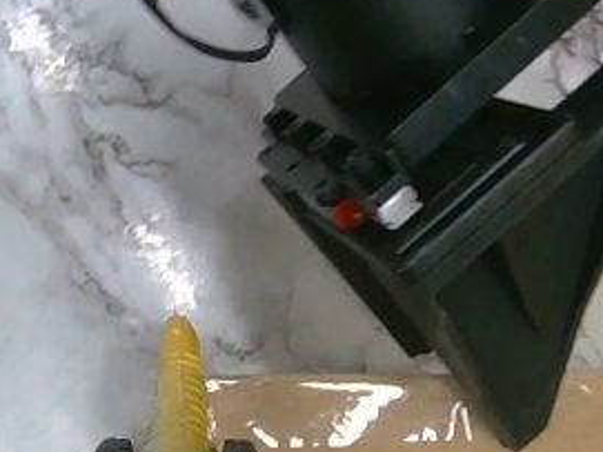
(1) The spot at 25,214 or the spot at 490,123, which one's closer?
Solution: The spot at 490,123
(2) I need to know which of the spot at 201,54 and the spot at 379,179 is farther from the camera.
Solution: The spot at 201,54
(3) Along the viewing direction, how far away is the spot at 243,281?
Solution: 13.4 inches
